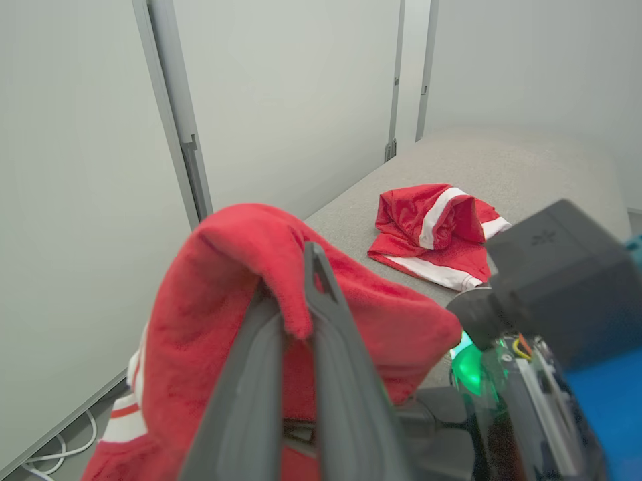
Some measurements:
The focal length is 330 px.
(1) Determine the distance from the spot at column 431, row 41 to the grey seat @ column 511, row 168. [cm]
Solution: 77.1 cm
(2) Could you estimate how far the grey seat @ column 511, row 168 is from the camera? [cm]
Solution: 76.5 cm
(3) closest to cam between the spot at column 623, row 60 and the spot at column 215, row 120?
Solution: the spot at column 215, row 120
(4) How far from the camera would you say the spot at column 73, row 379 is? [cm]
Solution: 59.0 cm
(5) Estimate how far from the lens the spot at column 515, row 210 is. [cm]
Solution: 60.3 cm
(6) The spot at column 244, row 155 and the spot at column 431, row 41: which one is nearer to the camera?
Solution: the spot at column 244, row 155
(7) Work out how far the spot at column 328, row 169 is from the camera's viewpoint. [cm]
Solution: 116.5 cm
